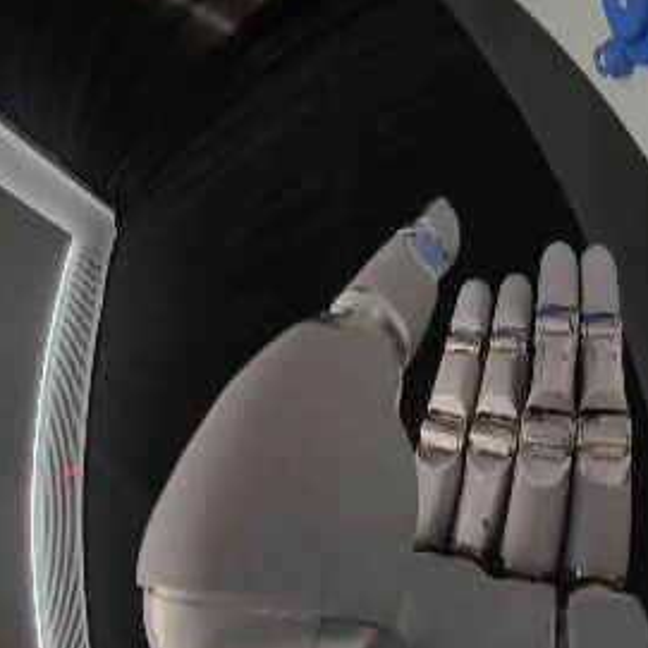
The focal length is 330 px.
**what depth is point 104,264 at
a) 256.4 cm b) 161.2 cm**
b

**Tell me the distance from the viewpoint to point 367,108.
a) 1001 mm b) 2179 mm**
a

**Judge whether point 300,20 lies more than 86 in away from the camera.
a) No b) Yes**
a

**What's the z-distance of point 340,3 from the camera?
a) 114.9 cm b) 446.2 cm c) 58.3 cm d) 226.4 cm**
a

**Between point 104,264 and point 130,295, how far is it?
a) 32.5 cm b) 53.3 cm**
a

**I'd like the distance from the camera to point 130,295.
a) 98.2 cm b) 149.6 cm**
b

